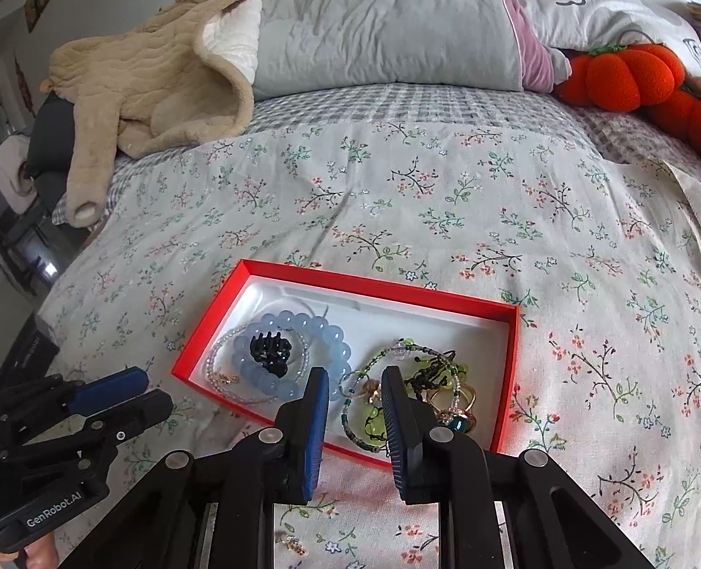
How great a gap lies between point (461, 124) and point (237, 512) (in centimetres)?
41.6

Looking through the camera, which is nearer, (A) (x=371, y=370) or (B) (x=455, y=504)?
(B) (x=455, y=504)

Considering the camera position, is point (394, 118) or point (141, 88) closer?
point (394, 118)

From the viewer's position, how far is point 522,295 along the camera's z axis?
204mm

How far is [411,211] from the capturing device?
0.31 metres

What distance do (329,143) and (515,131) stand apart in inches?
9.43

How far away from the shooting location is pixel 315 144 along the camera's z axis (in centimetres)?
38.2

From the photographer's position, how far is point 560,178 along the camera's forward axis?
276mm

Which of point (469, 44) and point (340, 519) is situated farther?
point (469, 44)

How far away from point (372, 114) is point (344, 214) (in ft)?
0.66

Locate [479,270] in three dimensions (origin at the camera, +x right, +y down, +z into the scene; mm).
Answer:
(100, -11, 229)

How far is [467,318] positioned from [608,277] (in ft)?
0.52

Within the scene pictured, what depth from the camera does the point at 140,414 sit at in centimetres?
12.6

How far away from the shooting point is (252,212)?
380 millimetres

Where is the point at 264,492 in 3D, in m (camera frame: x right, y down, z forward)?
(-0.019, 0.045, 0.055)

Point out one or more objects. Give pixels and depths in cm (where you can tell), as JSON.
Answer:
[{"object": "tan fleece blanket", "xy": [151, 87], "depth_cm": 64.9}, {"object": "grey pillow", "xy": [379, 16]}, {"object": "red cardboard box", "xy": [212, 321], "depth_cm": 18.6}, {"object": "bed", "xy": [456, 204], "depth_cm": 30.9}]

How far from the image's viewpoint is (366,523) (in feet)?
0.43

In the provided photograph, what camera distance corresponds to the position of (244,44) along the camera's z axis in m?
0.50
